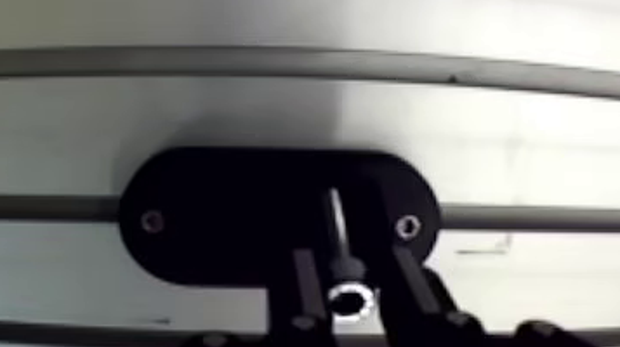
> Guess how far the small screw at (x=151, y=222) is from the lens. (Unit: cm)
20.6
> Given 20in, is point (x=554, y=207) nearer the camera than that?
yes
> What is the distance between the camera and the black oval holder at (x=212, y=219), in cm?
20.9
